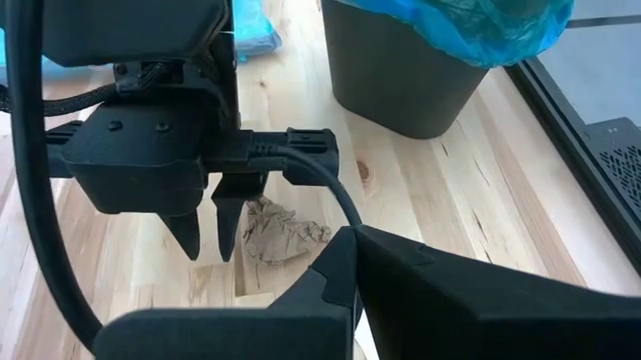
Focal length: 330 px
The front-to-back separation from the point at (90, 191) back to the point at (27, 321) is 12cm.
